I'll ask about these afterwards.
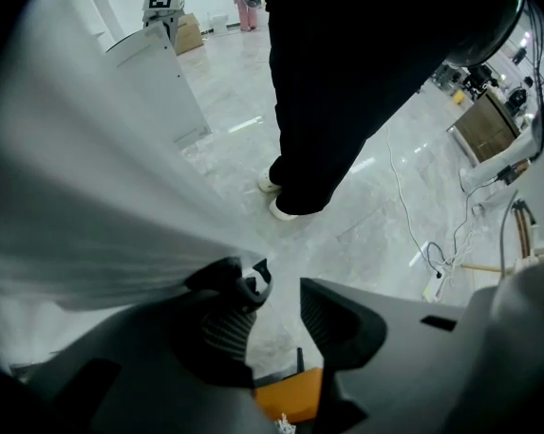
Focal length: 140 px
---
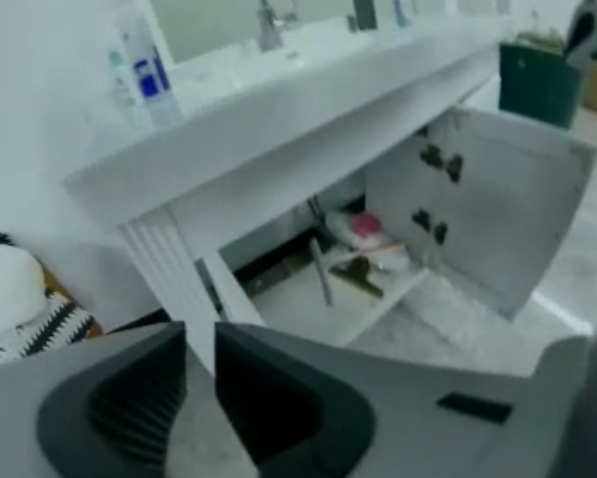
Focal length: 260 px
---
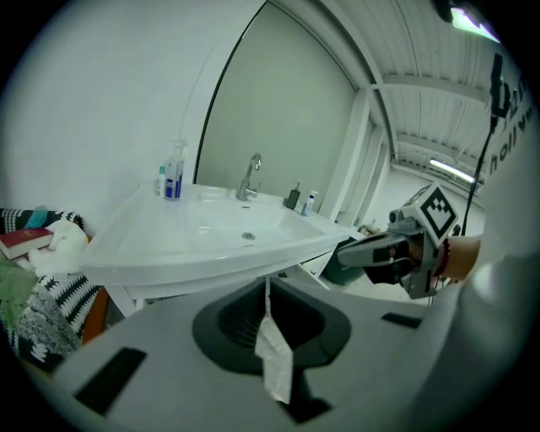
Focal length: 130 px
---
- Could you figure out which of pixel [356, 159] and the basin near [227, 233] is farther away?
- Pixel [356, 159]
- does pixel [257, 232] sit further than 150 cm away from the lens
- Nope
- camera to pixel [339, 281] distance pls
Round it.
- Around 131 cm
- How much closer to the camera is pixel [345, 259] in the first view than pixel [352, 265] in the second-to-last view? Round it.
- 19 cm
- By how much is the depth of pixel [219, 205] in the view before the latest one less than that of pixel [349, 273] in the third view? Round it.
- 103 cm
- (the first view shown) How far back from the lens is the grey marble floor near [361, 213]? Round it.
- Around 63 cm
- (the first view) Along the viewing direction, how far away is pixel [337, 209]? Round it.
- Around 65 cm
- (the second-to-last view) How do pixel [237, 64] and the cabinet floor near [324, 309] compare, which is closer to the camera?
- Pixel [237, 64]
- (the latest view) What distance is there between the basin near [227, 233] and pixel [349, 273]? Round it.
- Around 145 cm
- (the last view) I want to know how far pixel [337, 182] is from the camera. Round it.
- Around 150 cm
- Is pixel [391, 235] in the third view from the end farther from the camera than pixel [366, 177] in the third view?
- Nope
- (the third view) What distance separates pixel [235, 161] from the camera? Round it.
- Around 82 cm
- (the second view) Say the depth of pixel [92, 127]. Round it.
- Around 43 cm
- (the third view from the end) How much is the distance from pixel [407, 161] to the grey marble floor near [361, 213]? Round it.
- Around 60 cm
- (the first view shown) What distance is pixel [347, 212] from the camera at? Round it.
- Around 64 cm
